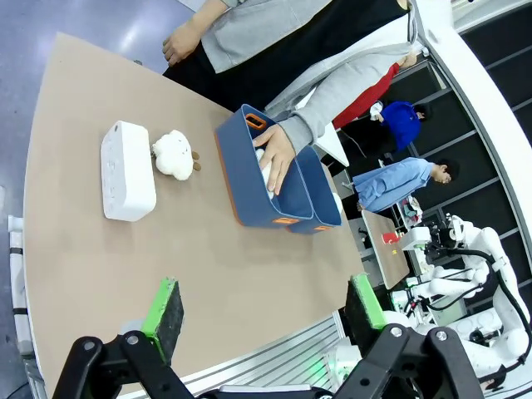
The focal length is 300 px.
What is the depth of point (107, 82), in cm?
46.8
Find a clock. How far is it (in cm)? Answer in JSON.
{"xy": [127, 170], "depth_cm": 35.8}
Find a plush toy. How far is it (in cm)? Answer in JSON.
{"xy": [174, 155], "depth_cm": 48.6}
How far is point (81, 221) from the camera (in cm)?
34.9
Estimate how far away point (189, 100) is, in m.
0.660
